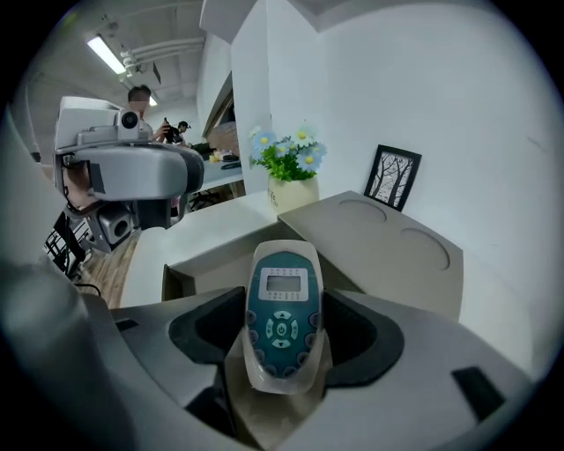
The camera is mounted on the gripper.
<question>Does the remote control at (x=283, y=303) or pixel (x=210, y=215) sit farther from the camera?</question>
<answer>pixel (x=210, y=215)</answer>
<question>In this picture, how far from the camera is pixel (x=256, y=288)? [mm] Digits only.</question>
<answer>89</answer>
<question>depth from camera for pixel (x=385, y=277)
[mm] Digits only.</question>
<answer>108</answer>
